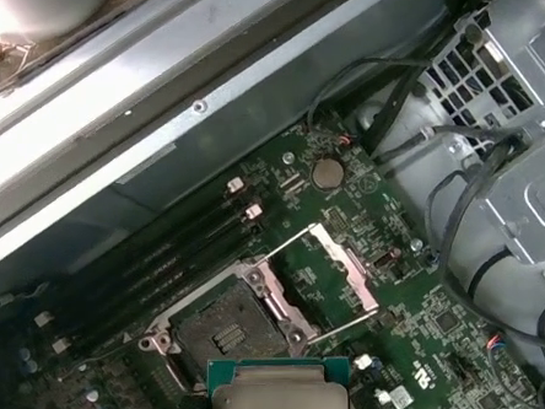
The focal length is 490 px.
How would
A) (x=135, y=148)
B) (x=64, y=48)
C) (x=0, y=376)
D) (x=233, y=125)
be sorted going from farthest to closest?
1. (x=64, y=48)
2. (x=0, y=376)
3. (x=233, y=125)
4. (x=135, y=148)

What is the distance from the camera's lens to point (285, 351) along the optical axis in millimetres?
308

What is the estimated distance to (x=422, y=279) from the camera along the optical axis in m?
0.32

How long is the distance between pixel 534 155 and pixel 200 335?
0.21 m

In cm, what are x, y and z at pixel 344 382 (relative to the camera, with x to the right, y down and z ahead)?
(2.4, 5.9, 16.1)

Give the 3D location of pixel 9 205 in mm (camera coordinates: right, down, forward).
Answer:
(-94, 0, 168)

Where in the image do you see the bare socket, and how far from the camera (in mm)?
(225, 326), 310 mm

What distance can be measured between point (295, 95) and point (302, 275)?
11.5cm

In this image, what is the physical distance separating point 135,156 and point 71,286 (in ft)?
0.58

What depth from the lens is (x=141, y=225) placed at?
1.033ft

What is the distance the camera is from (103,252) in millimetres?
315

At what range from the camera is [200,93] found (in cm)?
17.6

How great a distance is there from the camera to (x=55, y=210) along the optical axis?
170 mm

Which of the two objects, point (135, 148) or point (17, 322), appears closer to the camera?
point (135, 148)

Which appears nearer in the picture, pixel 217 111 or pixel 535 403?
pixel 217 111

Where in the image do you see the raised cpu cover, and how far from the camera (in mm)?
(350, 268), 308 mm

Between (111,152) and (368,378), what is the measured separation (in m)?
0.21

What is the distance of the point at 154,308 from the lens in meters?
0.31

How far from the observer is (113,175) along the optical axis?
173mm
